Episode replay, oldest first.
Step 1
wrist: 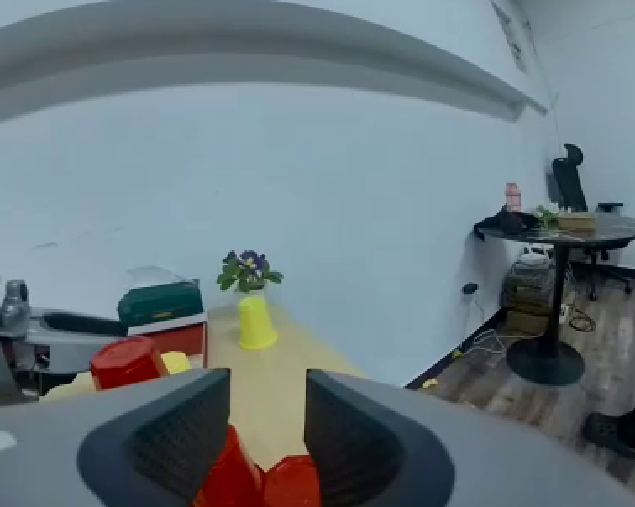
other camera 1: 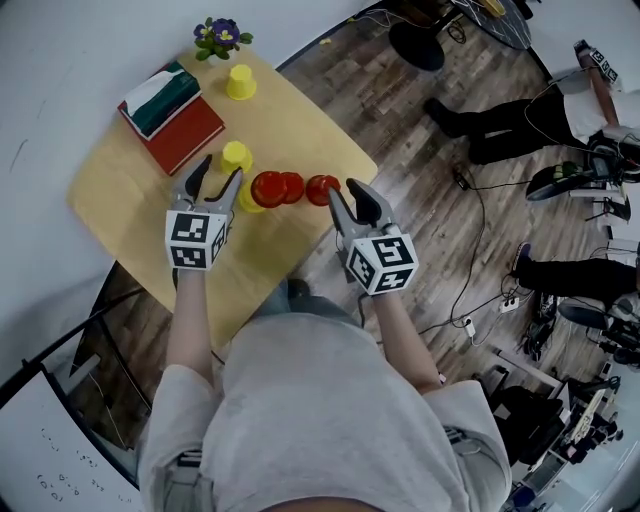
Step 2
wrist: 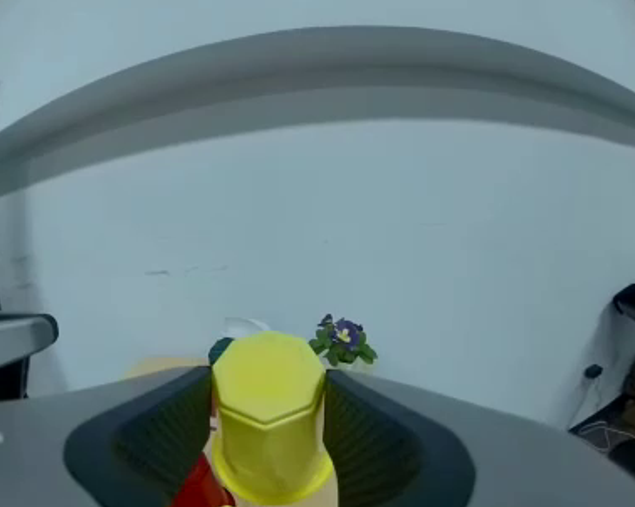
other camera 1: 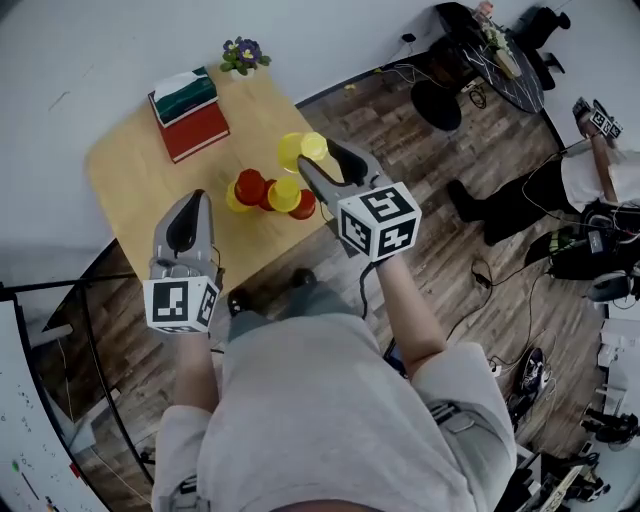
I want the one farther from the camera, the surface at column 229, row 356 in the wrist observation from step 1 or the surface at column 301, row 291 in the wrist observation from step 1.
The surface at column 301, row 291 in the wrist observation from step 1 is more distant.
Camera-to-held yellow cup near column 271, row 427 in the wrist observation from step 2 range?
Looks like 9.1 cm.
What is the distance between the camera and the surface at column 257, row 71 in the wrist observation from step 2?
Approximately 54.2 cm.
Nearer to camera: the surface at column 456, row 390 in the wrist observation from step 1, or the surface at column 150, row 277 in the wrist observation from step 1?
The surface at column 150, row 277 in the wrist observation from step 1 is in front.
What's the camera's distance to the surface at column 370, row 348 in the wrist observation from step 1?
Depth: 93.6 cm.
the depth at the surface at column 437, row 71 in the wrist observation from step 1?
About 101.1 cm from the camera.
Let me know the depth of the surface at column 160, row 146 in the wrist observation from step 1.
The depth is 51.0 cm.
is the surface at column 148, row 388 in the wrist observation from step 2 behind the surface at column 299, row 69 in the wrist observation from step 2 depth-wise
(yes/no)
no
